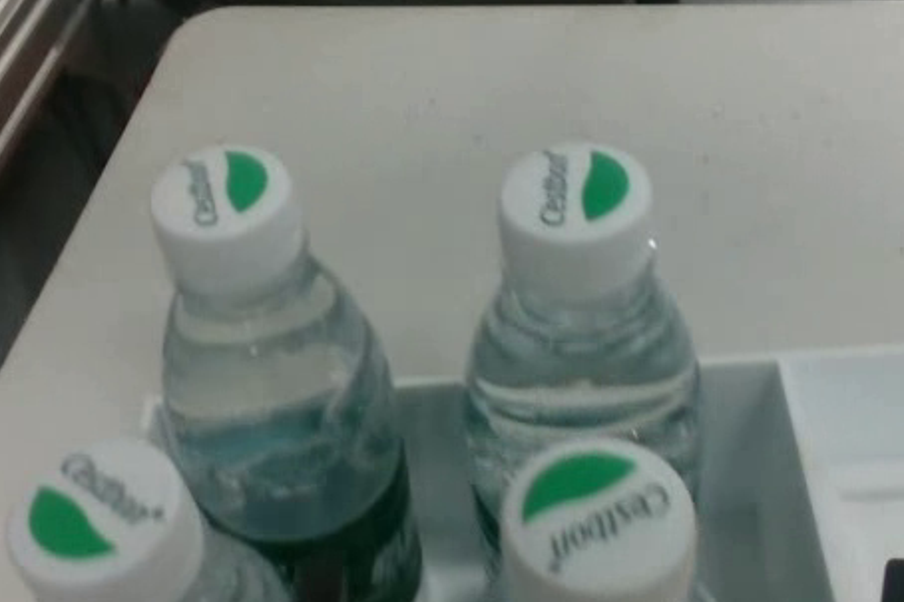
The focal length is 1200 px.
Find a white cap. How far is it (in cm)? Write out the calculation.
Pixel: (598, 535)
Opposite edges: (502, 546), (695, 546)
Apparent size = 695 - 502 = 193 px
Real size ≈ 3.1 cm
Depth = focal length · real size / apparent size = 1200 · 3.1 / 193 = 19.3 cm
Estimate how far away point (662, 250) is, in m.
0.496
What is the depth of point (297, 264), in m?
0.269
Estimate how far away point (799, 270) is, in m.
0.480
